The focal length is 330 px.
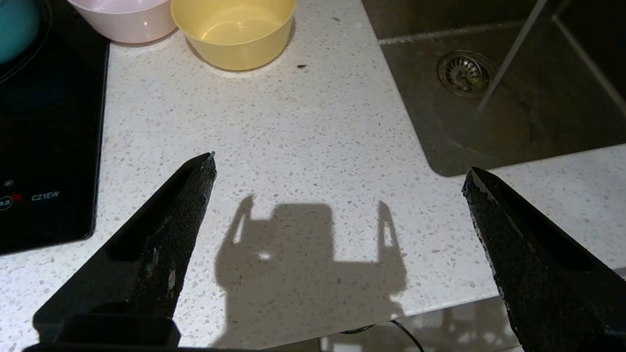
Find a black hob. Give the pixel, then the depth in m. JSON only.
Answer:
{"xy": [30, 146], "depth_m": 0.296}

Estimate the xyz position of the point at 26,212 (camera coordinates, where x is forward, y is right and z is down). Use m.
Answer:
(0.269, -0.237, 0.031)

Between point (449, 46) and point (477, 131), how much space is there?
202 mm

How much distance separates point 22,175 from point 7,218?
0.039 metres

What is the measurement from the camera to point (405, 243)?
0.876 feet

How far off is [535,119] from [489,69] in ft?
0.429

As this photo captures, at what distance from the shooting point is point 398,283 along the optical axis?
253 millimetres

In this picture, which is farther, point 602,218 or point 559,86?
point 559,86

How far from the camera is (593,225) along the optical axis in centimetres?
27.8

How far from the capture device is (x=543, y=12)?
27.12 inches

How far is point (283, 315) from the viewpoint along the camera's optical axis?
241mm

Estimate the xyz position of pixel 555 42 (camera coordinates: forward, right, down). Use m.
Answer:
(0.691, 0.498, -0.275)

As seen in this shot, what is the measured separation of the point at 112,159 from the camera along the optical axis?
296 mm

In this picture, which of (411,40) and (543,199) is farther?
(411,40)

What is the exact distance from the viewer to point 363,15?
392 mm

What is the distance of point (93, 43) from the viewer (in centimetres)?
35.1

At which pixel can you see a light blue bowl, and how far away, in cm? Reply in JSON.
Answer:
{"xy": [3, 26], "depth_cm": 30.5}

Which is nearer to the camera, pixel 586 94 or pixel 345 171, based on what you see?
pixel 345 171

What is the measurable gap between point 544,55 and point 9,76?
0.854 meters
